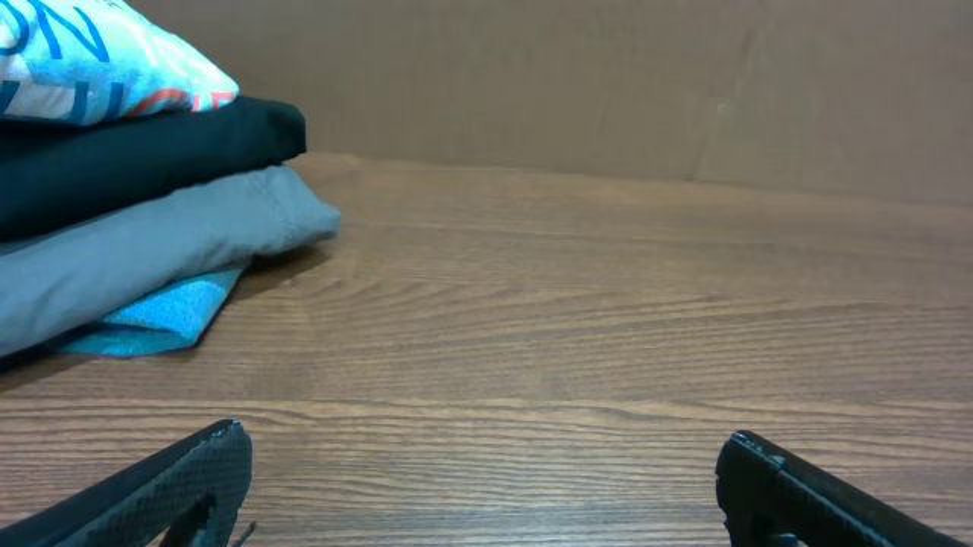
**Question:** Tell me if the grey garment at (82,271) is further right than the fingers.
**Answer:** no

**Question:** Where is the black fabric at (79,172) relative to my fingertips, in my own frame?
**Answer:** left: 0.236 m, then up: 0.001 m, then forward: 0.208 m

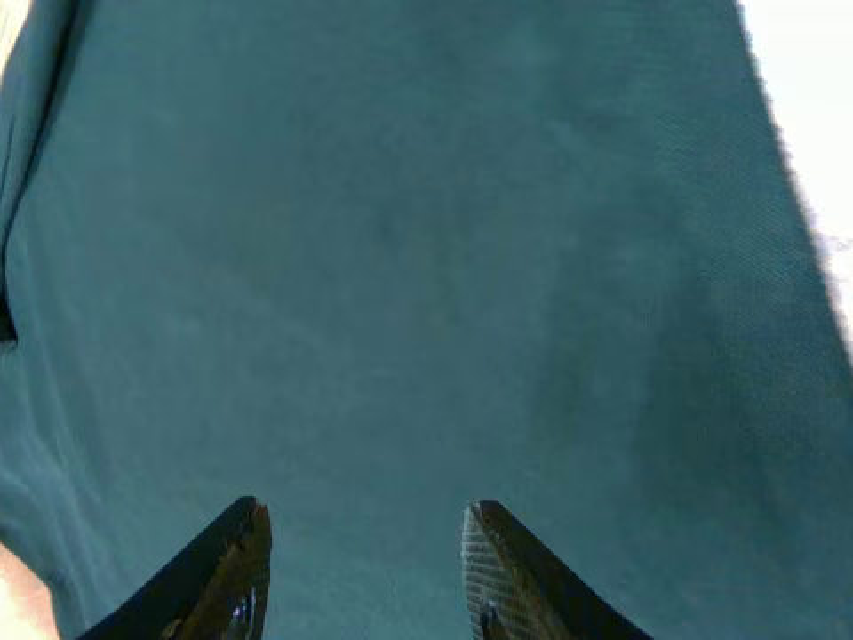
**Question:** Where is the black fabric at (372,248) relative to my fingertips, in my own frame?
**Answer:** right: 0.002 m, then up: 0.013 m, then forward: 0.111 m

